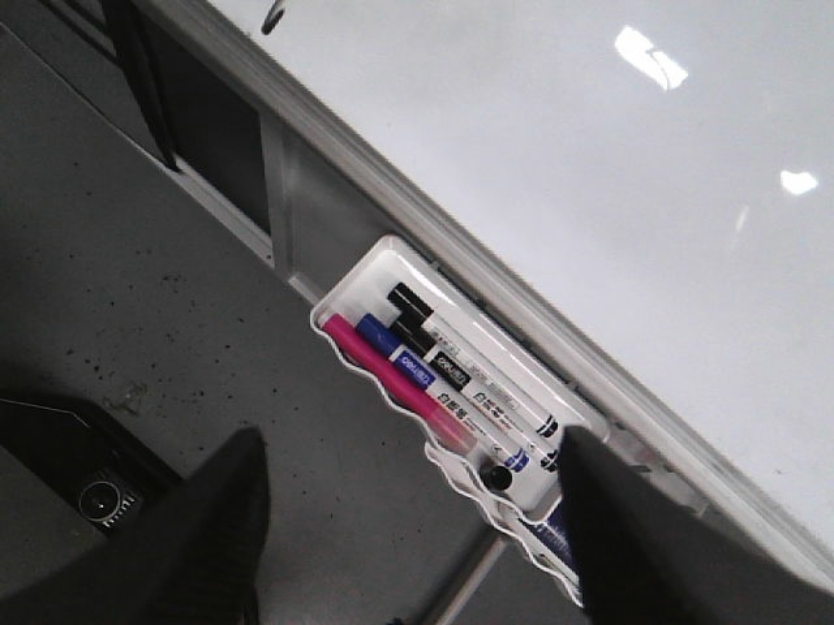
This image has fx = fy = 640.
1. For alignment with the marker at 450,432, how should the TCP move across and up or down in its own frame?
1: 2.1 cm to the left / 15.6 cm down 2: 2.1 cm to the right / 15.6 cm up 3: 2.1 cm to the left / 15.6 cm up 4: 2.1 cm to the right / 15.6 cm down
4
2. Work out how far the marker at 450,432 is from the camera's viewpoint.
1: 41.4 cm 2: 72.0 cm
1
